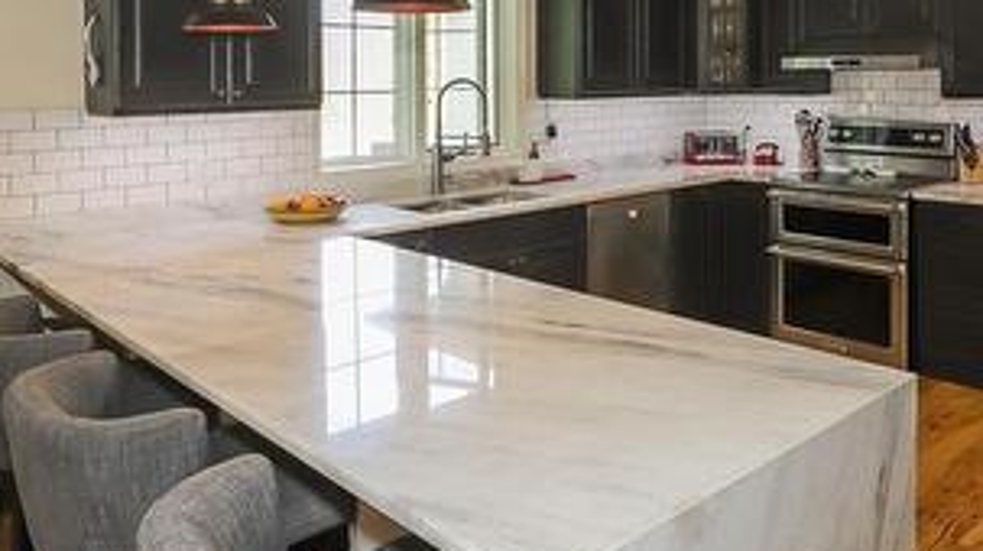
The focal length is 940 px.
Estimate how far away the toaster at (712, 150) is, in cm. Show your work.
Endpoints: (681, 148), (743, 148)
Real span ≈ 37.7 cm
Apparent span = 743 - 681 = 62 px
Depth = focal length · real span / apparent span = 940 · 37.7 / 62 = 571.6 cm
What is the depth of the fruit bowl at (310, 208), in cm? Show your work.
Endpoints: (265, 207), (347, 207)
Real span ≈ 30.0 cm
Apparent span = 347 - 265 = 82 px
Depth = focal length · real span / apparent span = 940 · 30.0 / 82 = 343.9 cm
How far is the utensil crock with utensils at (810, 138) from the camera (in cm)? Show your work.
Endpoints: (809, 109), (809, 175)
Real span ≈ 37.7 cm
Apparent span = 175 - 109 = 66 px
Depth = focal length · real span / apparent span = 940 · 37.7 / 66 = 536.9 cm
